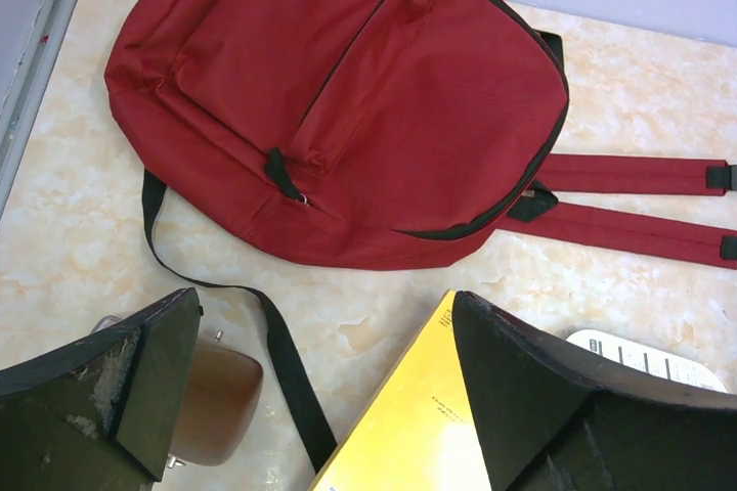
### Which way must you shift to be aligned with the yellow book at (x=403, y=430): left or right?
right

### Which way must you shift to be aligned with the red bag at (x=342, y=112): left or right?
right

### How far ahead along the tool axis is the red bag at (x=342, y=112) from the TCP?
about 29.4 centimeters

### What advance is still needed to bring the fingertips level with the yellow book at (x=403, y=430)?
about 2.6 centimeters

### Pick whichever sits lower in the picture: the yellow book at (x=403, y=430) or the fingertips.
the yellow book at (x=403, y=430)

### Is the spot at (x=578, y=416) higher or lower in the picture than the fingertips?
lower

